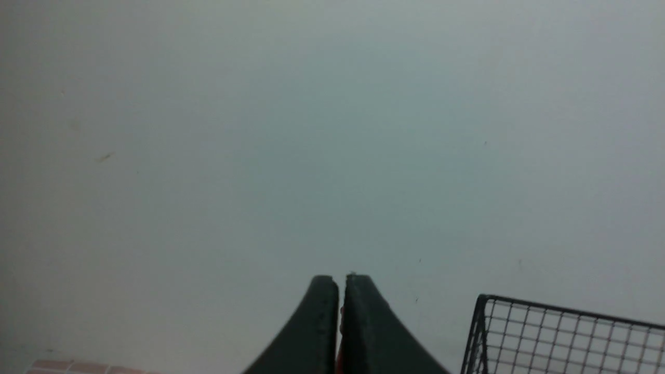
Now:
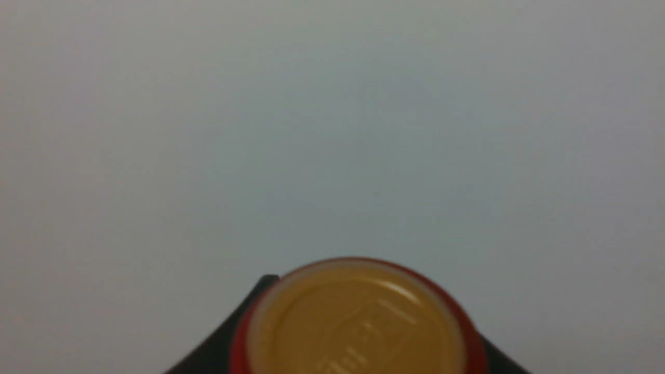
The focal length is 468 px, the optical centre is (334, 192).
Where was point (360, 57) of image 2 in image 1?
[490, 27]
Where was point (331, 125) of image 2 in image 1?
[457, 77]
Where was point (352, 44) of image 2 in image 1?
[486, 16]
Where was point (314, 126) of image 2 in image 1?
[444, 75]
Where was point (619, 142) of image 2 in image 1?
out of view
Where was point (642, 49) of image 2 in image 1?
out of view
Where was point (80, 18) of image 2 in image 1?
out of view
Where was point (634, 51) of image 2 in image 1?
out of view
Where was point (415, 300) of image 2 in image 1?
on the gripper
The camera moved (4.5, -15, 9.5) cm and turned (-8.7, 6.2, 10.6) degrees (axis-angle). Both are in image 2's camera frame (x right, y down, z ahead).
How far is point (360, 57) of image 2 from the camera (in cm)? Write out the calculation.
In image 1: (490, 27)
Lens distortion: small
With the camera's turn undone = (490, 27) rotated by (8.7, -6.2, -10.6) degrees = (404, -75)
Disparity in y = -75 - 57 = -132 px
Pixels from centre = -75 - 192 = -267 px
Depth = (focal length * move down - pixels from centre * move ahead) / disparity = (468 * (-15) - (-267) * 9.5) / (-132) = (-7020 - (-2536.5)) / (-132) = -4483.5 / (-132) = 34.0 cm
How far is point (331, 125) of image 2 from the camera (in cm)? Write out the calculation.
In image 1: (457, 77)
Lens distortion: small
With the camera's turn undone = (457, 77) rotated by (8.7, -6.2, -10.6) degrees = (379, -15)
Disparity in y = -15 - 125 = -140 px
Pixels from centre = -15 - 192 = -207 px
Depth = (focal length * move down - pixels from centre * move ahead) / disparity = (468 * (-15) - (-207) * 9.5) / (-140) = (-7020 - (-1966.5)) / (-140) = -5053.5 / (-140) = 36.1 cm
